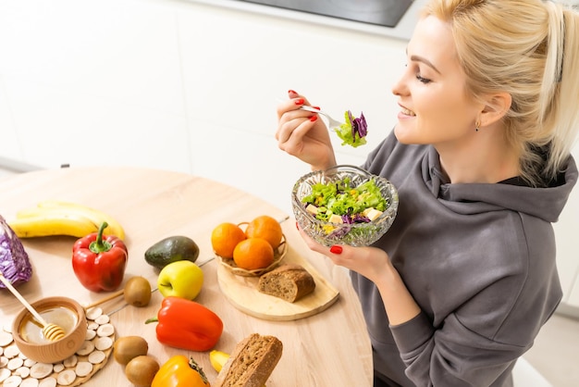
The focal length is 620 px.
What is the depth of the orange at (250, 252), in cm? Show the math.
Edges: (232, 254), (274, 254)
True size ~ 9.7 cm
Size in pixels = 274 - 232 = 42 px
Depth = focal length * true size / size in pixels = 620 * 9.7 / 42 = 143.2 cm
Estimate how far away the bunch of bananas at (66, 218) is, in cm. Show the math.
Edges: (8, 222), (120, 224)
True size ~ 28.0 cm
Size in pixels = sqrt((120 - 8)**2 + (224 - 222)**2) = 112 px
Depth = focal length * true size / size in pixels = 620 * 28.0 / 112 = 155.0 cm
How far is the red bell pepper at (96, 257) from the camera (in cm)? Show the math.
Edges: (103, 222), (103, 292)
True size ~ 16.0 cm
Size in pixels = 292 - 222 = 70 px
Depth = focal length * true size / size in pixels = 620 * 16.0 / 70 = 141.7 cm
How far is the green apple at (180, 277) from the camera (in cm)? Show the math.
Edges: (157, 280), (204, 280)
True size ~ 10.7 cm
Size in pixels = 204 - 157 = 47 px
Depth = focal length * true size / size in pixels = 620 * 10.7 / 47 = 141.1 cm
